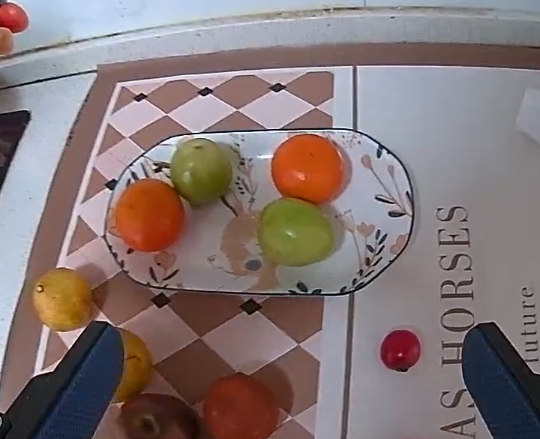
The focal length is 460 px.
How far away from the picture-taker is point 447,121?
16.93 inches

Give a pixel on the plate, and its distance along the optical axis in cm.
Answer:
[396, 208], 37.8 cm

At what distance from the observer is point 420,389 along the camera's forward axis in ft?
1.076

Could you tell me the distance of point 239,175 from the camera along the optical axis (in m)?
0.437

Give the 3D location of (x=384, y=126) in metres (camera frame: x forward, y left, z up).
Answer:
(0.441, -0.112, 0.091)

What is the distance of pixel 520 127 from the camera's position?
40.4 cm

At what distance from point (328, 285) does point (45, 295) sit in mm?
241

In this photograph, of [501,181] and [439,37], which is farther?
[439,37]

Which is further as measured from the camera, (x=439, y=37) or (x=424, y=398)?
(x=439, y=37)

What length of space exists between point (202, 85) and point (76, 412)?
1.535ft

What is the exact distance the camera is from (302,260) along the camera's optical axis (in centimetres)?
35.7

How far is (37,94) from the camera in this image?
574 mm

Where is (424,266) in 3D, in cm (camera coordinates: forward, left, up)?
(37.1, -12.9, -4.0)

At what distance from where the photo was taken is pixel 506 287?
0.348 metres

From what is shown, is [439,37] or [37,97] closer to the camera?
[439,37]

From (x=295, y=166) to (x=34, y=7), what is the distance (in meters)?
0.401

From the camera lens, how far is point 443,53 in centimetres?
46.9
